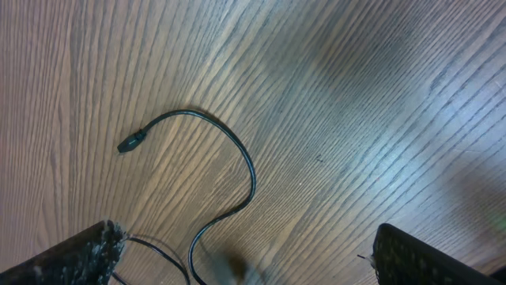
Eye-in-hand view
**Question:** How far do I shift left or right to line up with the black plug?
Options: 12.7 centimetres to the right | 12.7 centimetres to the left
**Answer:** 12.7 centimetres to the left

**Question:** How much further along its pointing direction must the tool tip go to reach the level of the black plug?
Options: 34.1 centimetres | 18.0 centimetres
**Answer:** 18.0 centimetres

